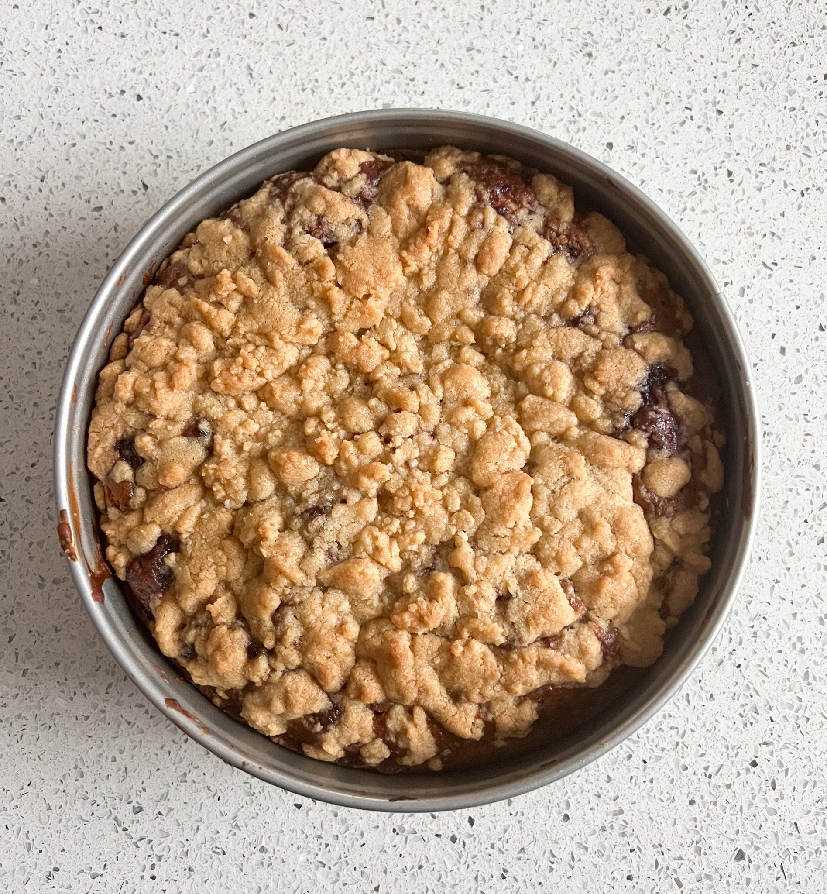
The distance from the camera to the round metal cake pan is 429 millimeters.
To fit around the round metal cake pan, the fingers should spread 234 millimeters.
